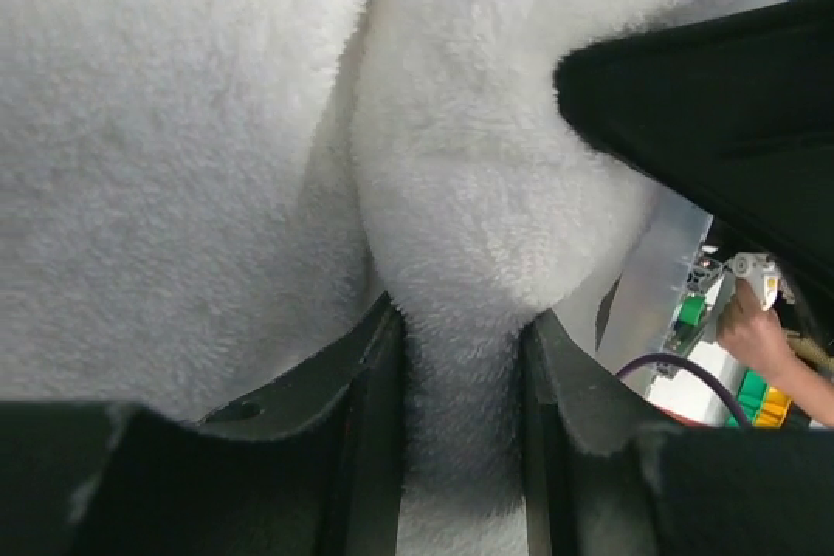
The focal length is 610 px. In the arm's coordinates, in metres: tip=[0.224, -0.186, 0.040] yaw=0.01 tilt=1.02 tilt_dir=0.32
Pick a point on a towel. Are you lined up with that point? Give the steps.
Towel: pixel (467, 152)
Going straight down, the gripper lands at: (368, 257)
Error right in the image ≈ -0.003 m
Error up in the image ≈ 0.043 m
Image right, in the arm's axes = (cos(yaw), sin(yaw)) = (cos(0.01), sin(0.01)) = (1.000, 0.010)
Image up, in the arm's axes = (-sin(yaw), cos(yaw)) = (-0.010, 1.000)
Move = error right · image right + error up · image up = -0.003 · (1.000, 0.010) + 0.043 · (-0.010, 1.000) = (-0.003, 0.043) m
New position = tip + move = (0.224, -0.186) + (-0.003, 0.043) = (0.221, -0.143) m
Length of the move = √((-0.003)² + 0.043²) = 0.043 m
Lined up (within 0.02 m)? 0.043 ≥ 0.02, so no
